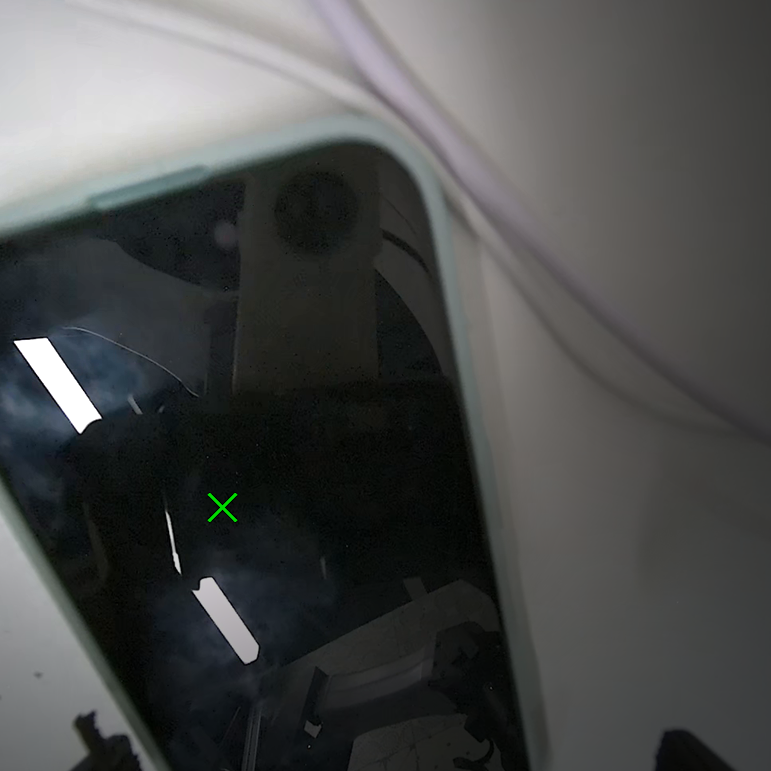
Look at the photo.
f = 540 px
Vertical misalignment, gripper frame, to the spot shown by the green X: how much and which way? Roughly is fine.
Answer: I'd say 39 mm up.
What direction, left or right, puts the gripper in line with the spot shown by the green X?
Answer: The spot shown by the green X? left.
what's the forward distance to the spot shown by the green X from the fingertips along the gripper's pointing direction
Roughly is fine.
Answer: Around 17 mm to go.
